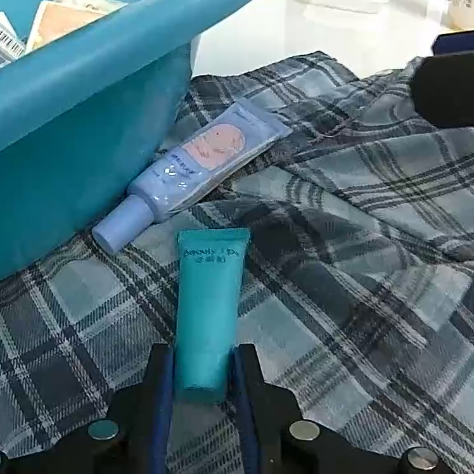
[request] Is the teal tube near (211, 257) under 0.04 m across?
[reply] yes
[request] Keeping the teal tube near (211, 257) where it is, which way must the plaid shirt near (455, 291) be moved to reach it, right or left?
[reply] left
